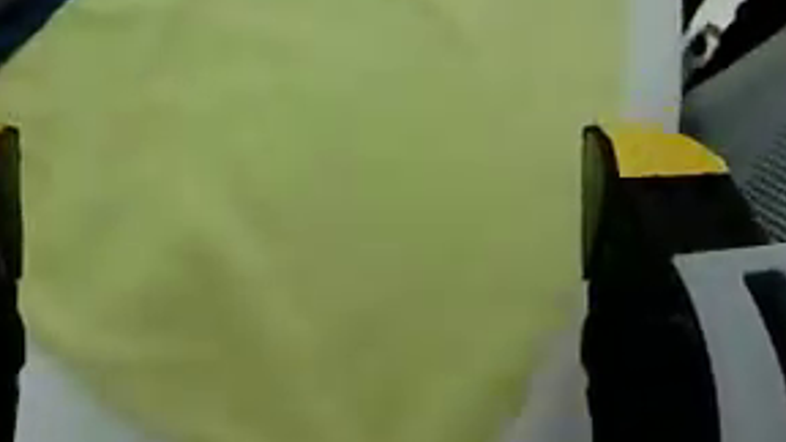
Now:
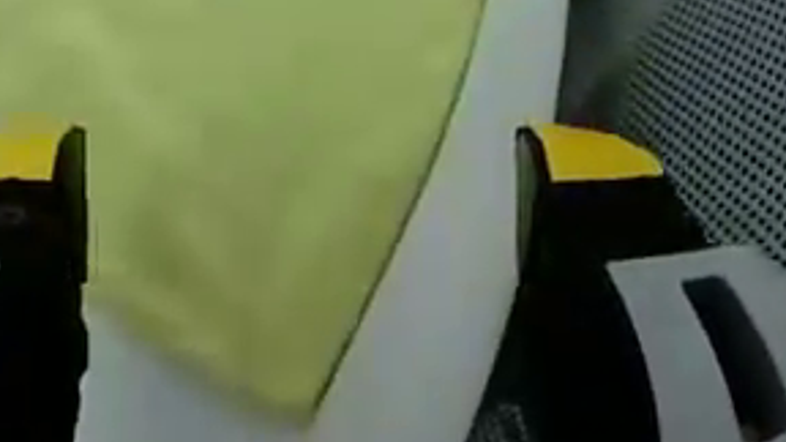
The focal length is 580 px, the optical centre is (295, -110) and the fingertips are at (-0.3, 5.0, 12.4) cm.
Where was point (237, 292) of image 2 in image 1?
out of view
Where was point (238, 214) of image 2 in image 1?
[359, 402]
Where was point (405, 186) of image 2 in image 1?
[517, 388]
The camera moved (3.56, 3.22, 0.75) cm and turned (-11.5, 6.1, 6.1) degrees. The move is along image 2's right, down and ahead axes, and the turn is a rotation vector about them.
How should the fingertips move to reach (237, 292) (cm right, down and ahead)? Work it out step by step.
In image 1: out of view, so can't triangulate
Estimated depth ~ 12.3 cm
Right of the camera ~ -1.5 cm
Down from the camera ~ 10.4 cm
From the fingertips = (right, down, depth) - fingertips = (-1.5, 10.4, 12.3) - (-0.3, 5.0, 12.4) = (-1.2, 5.4, -0.1) cm
Between the fingers? no
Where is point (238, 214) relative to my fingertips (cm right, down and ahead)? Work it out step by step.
In image 1: (359, 402)
Lens distortion: too large to triangulate
Estimated depth ~ 14.0 cm
Right of the camera ~ -1.5 cm
Down from the camera ~ 8.8 cm
From the fingertips = (right, down, depth) - fingertips = (-1.5, 8.8, 14.0) - (-0.3, 5.0, 12.4) = (-1.2, 3.8, 1.6) cm
Between the fingers? no
